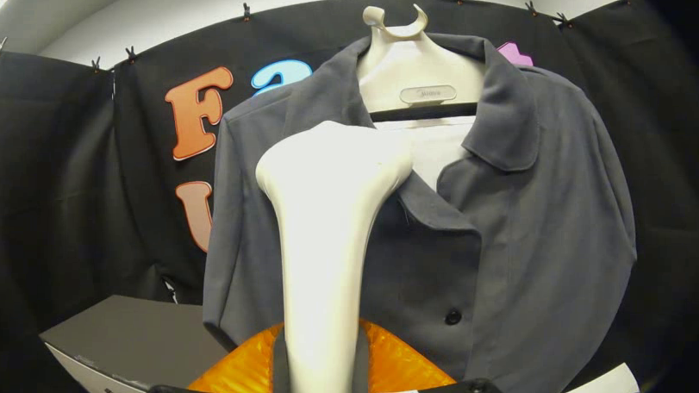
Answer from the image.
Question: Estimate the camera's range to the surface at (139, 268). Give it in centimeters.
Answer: 89.0 cm.

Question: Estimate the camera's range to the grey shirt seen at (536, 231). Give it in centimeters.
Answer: 20.1 cm.

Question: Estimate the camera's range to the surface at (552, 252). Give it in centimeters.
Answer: 20.1 cm.

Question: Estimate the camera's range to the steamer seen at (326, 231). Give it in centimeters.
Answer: 12.4 cm.

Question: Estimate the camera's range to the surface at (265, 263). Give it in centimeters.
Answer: 22.2 cm.

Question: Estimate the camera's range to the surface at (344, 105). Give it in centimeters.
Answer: 21.4 cm.

